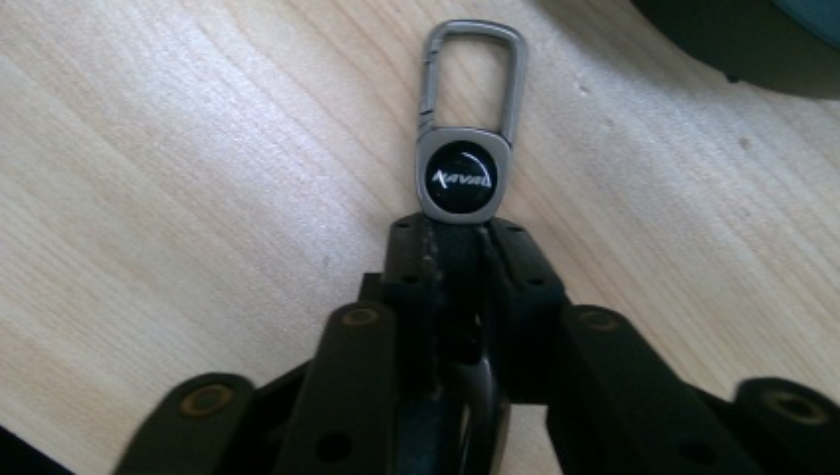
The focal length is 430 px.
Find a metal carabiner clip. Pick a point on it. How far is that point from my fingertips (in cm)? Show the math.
Where the fingertips would meet: pixel (453, 262), depth ~ 11.2 cm
Metal carabiner clip: pixel (464, 153), depth ~ 8.1 cm
Forward = object depth - fingertip depth = 8.1 - 11.2 = -3.1 cm
Right of the fingertips ~ 0.0 cm
Down from the fingertips ~ -2.2 cm
Total distance = sqrt(forward**2 + right**2 + down**2) = sqrt((-3.1)**2 + 0.0**2 + (-2.2)**2) = 3.8 cm
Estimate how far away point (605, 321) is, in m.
0.07
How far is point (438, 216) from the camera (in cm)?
8.5
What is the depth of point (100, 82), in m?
0.10
